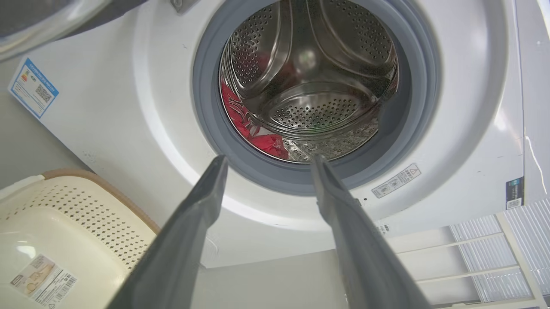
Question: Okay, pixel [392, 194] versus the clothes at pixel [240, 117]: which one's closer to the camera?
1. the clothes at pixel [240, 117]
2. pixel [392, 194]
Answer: 2. pixel [392, 194]

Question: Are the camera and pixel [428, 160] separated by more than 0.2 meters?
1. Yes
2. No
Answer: 1. Yes

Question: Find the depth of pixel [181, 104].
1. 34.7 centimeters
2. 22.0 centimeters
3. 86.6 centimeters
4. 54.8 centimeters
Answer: 1. 34.7 centimeters

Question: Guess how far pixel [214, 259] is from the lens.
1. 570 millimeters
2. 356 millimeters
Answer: 1. 570 millimeters

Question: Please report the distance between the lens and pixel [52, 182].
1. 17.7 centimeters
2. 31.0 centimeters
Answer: 2. 31.0 centimeters

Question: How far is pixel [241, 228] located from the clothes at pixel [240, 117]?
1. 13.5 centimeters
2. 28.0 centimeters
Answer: 2. 28.0 centimeters

